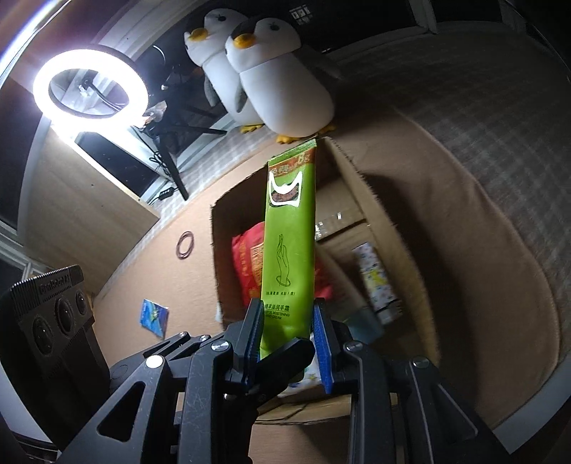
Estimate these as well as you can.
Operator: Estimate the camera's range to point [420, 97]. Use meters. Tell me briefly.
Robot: Estimated at 0.251m.
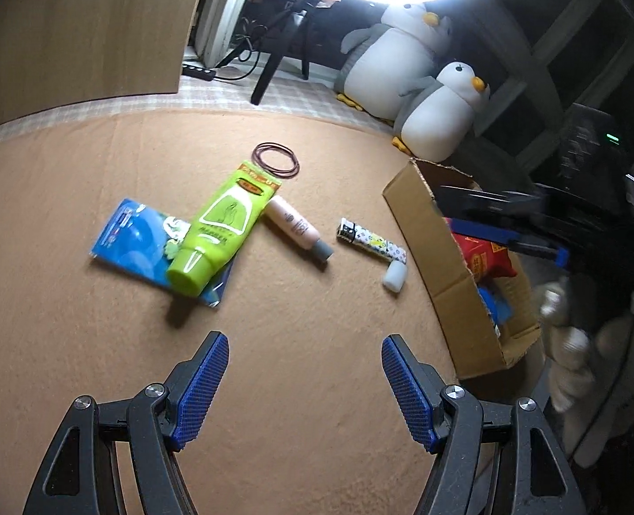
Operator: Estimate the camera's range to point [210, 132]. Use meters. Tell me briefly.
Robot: Estimated at 0.271m.
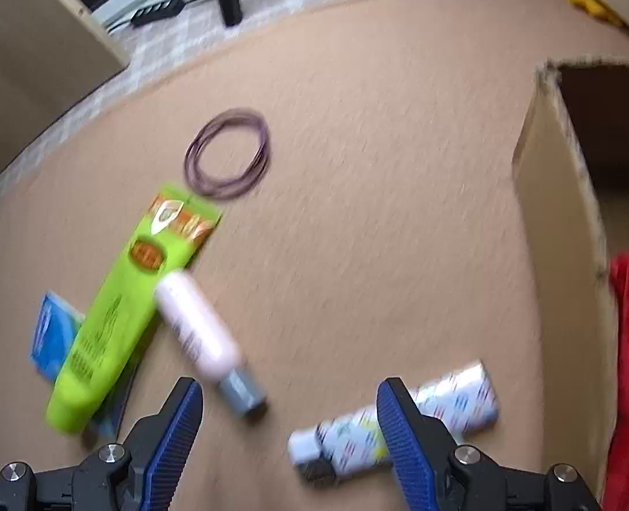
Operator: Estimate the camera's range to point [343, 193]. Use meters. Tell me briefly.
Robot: Estimated at 0.162m.
